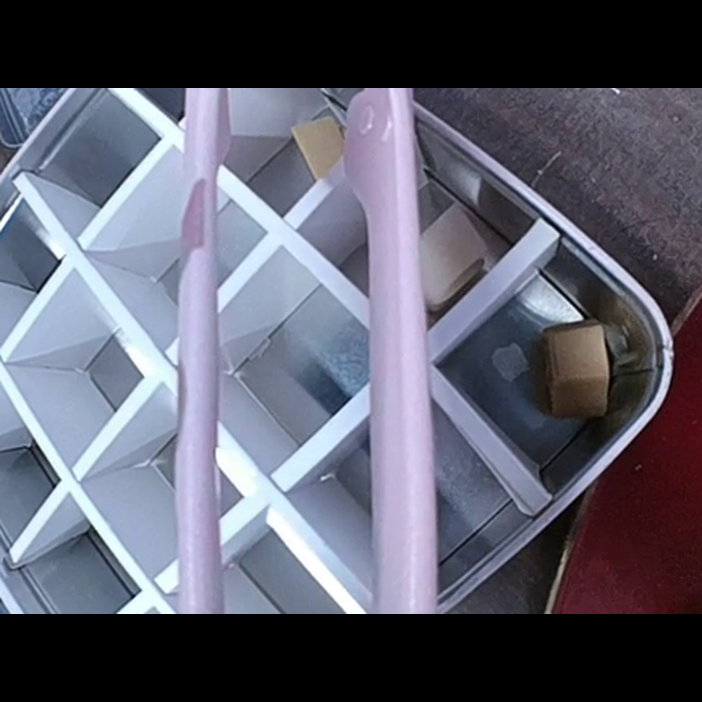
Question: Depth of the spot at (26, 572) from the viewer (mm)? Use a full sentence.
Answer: Relative to the camera, the spot at (26, 572) sits at a depth of 146 mm.

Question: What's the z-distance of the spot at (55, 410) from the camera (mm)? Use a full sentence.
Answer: The distance from the camera to the spot at (55, 410) is 153 mm.

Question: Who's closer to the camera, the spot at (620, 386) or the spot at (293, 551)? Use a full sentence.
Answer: When the spot at (620, 386) and the spot at (293, 551) are compared by distance to the camera, the closer is the spot at (620, 386).

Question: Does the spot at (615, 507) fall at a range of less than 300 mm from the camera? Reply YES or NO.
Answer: YES

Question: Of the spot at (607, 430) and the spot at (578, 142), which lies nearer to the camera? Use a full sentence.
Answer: Between the spot at (607, 430) and the spot at (578, 142), the one closer to the camera is the spot at (607, 430).

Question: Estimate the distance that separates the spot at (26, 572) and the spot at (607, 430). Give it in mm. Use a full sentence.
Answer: The estimated distance from the spot at (607, 430) to the spot at (26, 572) is 175 mm.

